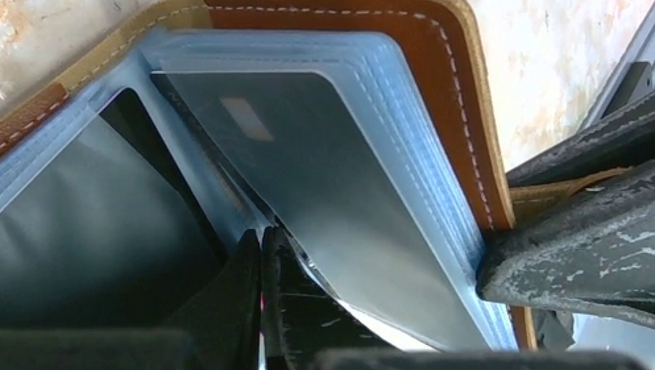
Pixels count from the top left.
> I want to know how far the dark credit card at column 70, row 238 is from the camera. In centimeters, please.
approx. 11.0 centimeters
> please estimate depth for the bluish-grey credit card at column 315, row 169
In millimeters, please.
approx. 107 millimeters
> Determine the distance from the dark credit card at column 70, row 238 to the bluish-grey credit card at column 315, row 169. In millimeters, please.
approx. 51 millimeters
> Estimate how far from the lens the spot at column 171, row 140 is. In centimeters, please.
approx. 12.3 centimeters
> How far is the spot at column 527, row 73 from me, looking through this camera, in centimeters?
approx. 28.7 centimeters
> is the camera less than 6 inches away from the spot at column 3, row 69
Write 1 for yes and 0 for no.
1
